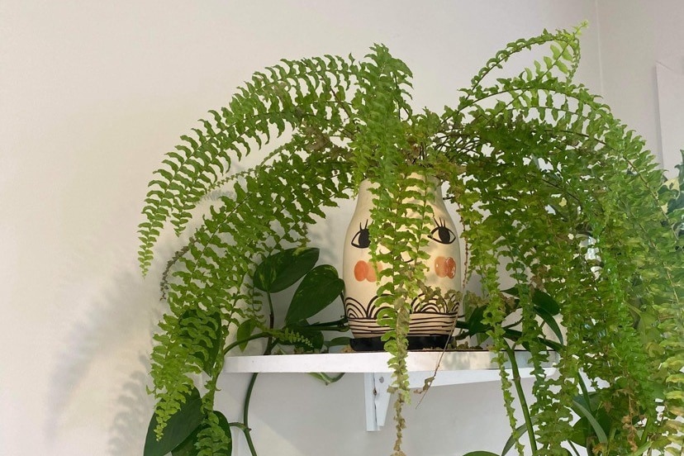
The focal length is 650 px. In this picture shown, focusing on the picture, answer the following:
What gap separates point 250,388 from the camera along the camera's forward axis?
0.95 m

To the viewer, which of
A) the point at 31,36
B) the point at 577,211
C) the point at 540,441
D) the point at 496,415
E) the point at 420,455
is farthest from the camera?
the point at 496,415

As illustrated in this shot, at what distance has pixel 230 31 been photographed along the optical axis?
41.3 inches

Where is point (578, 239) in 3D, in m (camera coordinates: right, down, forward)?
(0.29, 0.01, 0.79)

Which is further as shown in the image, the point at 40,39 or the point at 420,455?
the point at 420,455

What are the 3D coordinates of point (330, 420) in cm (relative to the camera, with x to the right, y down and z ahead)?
(-2, 32, 107)

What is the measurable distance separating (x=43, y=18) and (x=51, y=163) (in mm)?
192

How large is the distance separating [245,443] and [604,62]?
181 cm

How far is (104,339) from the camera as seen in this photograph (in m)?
0.82

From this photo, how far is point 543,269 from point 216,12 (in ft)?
2.11

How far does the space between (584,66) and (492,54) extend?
58 centimetres

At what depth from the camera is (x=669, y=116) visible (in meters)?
1.95

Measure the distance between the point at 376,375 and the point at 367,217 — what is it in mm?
406

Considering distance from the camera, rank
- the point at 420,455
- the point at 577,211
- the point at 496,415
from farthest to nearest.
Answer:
the point at 496,415
the point at 420,455
the point at 577,211

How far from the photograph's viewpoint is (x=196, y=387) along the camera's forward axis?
889 millimetres

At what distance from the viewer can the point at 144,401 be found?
847 millimetres

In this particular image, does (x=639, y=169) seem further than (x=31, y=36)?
No

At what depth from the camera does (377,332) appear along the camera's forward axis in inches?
30.5

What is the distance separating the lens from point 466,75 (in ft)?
4.97

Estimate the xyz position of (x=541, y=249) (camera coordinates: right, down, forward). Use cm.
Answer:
(24, 3, 78)

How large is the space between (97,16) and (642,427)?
864mm

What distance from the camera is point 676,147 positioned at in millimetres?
1917

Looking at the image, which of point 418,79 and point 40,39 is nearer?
point 40,39
